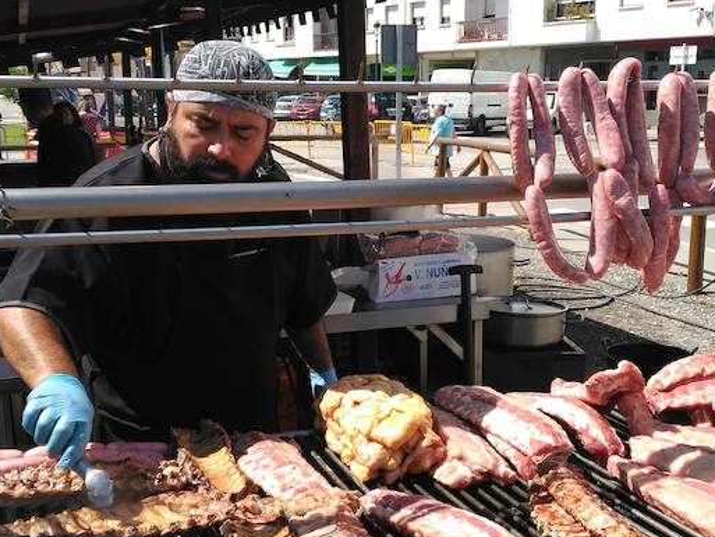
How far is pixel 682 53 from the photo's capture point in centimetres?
1457

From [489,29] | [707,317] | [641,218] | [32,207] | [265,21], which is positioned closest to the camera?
[32,207]

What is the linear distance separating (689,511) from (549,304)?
15.2 ft

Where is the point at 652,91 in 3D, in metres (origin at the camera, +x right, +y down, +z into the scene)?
(0.89, -0.53, 2.71)

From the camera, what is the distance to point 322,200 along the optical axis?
207 cm

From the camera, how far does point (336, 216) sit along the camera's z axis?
704cm

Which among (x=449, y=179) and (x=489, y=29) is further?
(x=489, y=29)

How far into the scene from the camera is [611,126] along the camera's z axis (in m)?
2.31

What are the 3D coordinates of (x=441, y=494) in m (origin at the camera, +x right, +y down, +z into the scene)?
(0.22, 0.59, 2.32)

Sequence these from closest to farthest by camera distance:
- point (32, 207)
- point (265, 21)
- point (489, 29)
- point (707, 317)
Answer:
point (32, 207) < point (707, 317) < point (265, 21) < point (489, 29)

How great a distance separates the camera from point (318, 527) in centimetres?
198

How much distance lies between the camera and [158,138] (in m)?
2.97

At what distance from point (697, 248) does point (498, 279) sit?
12.9 feet

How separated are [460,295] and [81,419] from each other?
3.91 meters

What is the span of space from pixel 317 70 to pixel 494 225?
47865 mm

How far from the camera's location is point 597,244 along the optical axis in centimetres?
228

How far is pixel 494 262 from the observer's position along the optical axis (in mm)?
6537

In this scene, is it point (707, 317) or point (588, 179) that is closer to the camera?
point (588, 179)

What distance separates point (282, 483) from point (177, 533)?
0.32 m

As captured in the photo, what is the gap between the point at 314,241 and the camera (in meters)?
3.19

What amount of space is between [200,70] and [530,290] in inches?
289

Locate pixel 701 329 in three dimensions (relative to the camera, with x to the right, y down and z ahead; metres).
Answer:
(3.25, 0.58, 8.40)

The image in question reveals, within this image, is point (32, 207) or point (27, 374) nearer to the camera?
point (32, 207)
